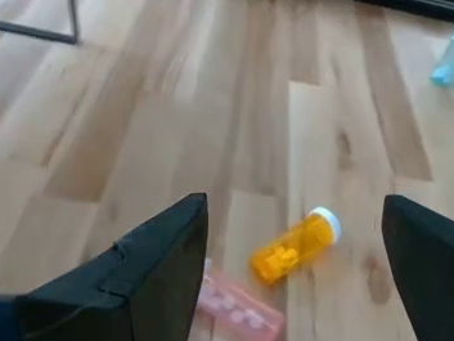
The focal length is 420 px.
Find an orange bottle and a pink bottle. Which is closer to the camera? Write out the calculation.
Orange bottle: at (292, 250), depth ≈ 28.0 cm
Pink bottle: at (227, 301), depth ≈ 25.3 cm
Compare the depths: 25.3 < 28.0
Answer: pink bottle
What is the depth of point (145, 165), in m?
0.315
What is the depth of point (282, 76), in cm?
42.2
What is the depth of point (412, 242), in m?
0.090
